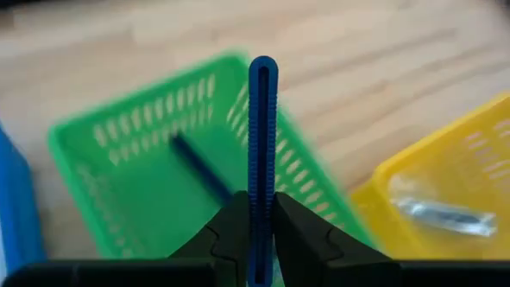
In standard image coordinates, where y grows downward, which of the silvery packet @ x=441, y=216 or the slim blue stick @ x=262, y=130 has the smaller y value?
The slim blue stick.
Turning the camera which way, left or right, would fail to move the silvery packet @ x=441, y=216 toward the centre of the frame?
Left.
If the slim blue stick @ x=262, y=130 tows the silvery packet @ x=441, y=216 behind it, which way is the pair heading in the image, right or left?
Left.
